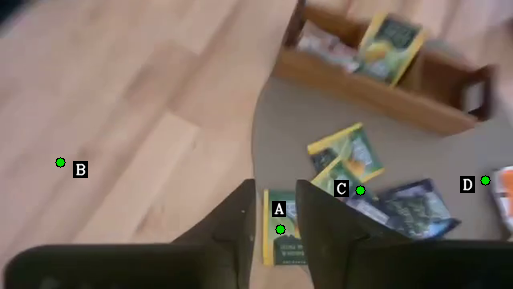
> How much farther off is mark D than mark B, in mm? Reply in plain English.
Around 72 millimeters, I think.
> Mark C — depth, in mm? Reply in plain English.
287 millimeters.
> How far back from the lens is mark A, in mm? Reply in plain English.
273 millimeters.
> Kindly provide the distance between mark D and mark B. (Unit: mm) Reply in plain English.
About 498 millimeters apart.
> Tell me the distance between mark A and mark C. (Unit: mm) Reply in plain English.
It's about 99 millimeters.
